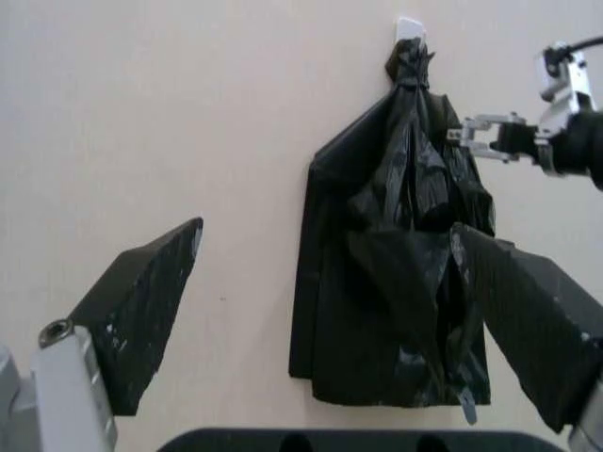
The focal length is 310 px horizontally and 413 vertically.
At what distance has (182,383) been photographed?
0.422 meters

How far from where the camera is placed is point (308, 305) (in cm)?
45.5

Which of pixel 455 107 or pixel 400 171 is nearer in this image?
pixel 400 171

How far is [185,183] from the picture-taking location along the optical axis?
412 millimetres

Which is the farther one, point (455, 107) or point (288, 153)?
point (455, 107)

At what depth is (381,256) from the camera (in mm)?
401

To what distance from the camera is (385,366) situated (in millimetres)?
463

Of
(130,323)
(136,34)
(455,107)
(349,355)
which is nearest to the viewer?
(130,323)

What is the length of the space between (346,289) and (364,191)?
0.112 metres

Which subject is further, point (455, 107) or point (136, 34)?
point (455, 107)

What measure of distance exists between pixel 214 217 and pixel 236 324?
0.390 feet

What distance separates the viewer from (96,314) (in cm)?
7.3

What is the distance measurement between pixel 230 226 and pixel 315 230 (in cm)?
12.2

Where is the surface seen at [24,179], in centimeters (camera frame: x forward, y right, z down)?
(35.9, -33.0, -4.2)

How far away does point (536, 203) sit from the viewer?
0.596 meters

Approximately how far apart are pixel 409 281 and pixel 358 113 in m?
0.214

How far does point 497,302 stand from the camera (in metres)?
0.097

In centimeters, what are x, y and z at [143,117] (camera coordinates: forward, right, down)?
(39.3, -20.5, -10.6)

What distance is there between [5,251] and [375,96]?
0.519 metres

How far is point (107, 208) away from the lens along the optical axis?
1.266ft

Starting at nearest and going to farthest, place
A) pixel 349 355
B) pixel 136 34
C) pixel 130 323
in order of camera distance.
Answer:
pixel 130 323
pixel 136 34
pixel 349 355

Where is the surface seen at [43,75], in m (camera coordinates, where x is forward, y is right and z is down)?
(0.360, -0.308, -0.134)

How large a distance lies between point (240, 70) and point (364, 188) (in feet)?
0.713
